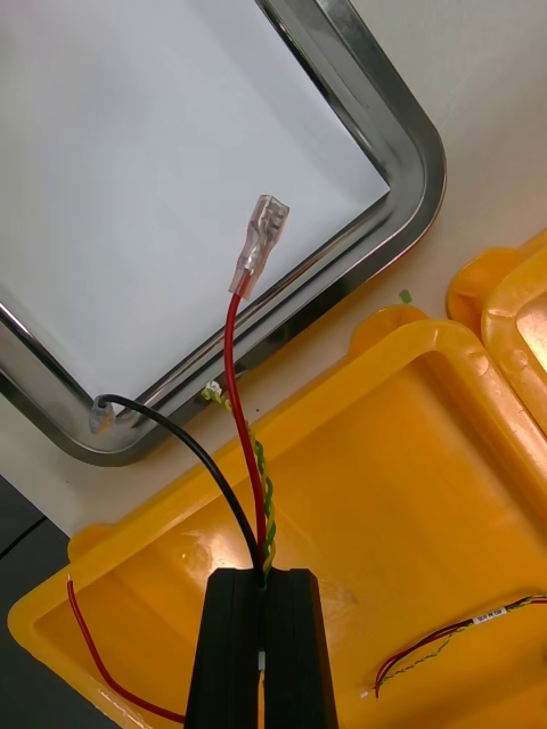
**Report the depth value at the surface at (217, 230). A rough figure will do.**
Looks like 24 cm.

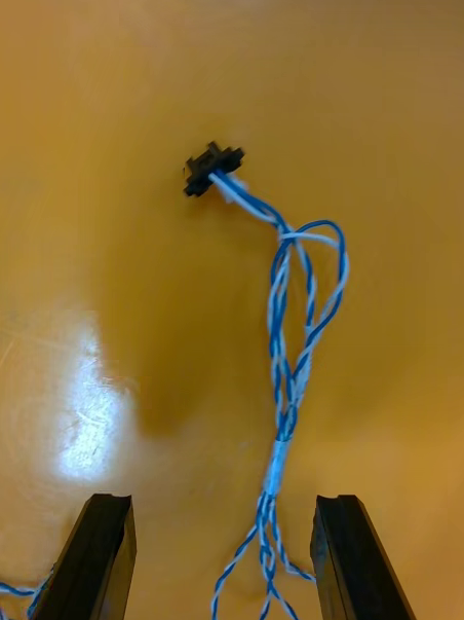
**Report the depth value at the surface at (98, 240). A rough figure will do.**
Looks like 10 cm.

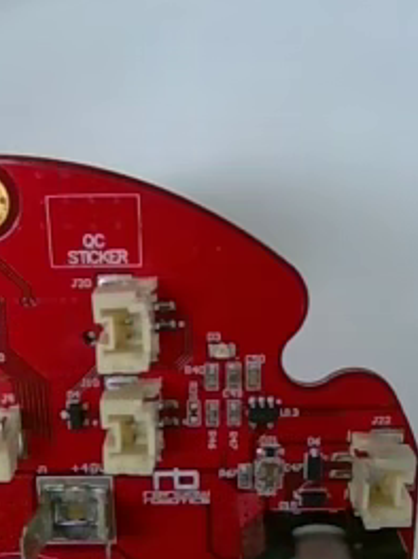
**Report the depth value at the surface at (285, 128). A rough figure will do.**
Looks like 15 cm.

